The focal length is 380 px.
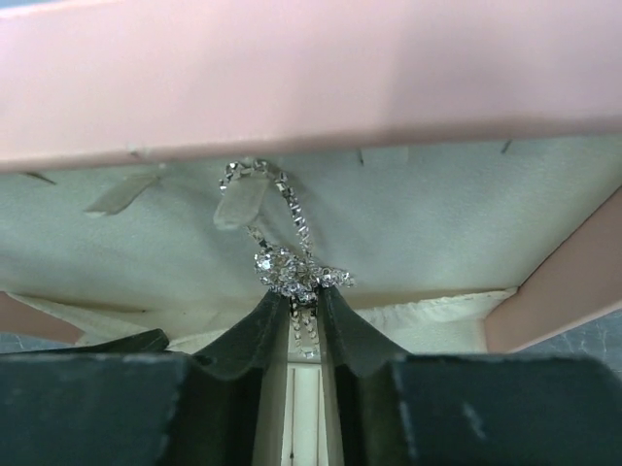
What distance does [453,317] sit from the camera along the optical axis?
6.51 inches

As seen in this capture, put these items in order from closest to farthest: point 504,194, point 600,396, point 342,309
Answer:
point 600,396 → point 504,194 → point 342,309

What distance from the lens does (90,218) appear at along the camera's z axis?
0.105 meters

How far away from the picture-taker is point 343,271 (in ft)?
0.424

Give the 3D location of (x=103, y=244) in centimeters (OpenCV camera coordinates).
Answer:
(-6.5, 0.3, 12.0)

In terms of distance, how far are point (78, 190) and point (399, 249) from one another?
0.291 ft

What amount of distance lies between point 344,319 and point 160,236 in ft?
0.196

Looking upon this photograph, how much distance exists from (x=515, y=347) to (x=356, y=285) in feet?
0.223

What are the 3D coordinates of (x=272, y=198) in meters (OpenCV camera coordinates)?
(-0.009, -0.009, 0.092)

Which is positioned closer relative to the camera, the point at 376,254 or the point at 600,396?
the point at 600,396

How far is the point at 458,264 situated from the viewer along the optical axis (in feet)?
0.408

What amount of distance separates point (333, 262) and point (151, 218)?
57 mm

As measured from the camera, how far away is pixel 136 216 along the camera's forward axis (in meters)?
0.103

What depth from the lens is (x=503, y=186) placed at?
84 mm

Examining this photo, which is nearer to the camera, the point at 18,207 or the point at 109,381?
the point at 109,381

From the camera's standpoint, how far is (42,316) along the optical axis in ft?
0.621

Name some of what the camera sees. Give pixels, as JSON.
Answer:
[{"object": "sparkling silvery chain", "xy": [287, 267]}]

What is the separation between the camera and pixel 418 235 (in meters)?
0.107
